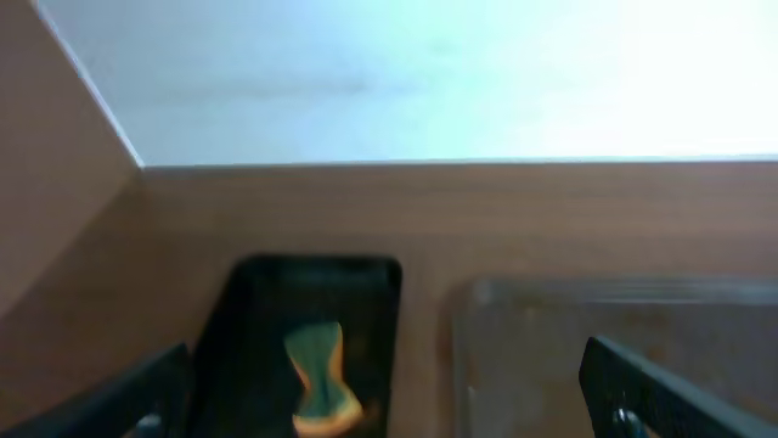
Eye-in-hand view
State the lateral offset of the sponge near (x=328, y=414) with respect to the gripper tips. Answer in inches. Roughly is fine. 2 to the left
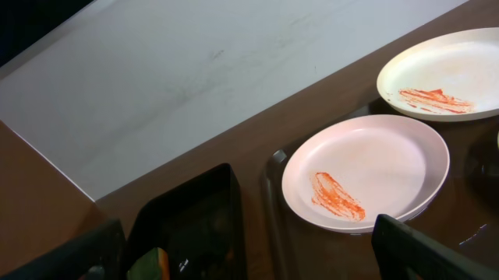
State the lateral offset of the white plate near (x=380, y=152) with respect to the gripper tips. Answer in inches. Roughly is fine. 7 to the right
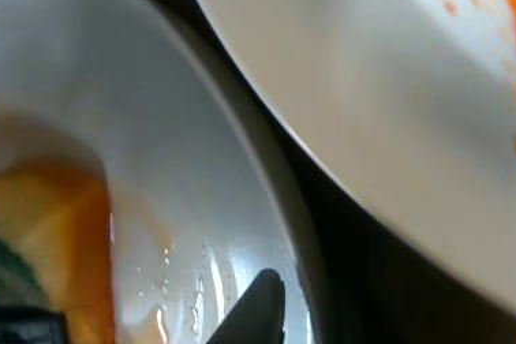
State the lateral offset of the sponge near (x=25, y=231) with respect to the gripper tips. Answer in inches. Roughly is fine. 3 to the left
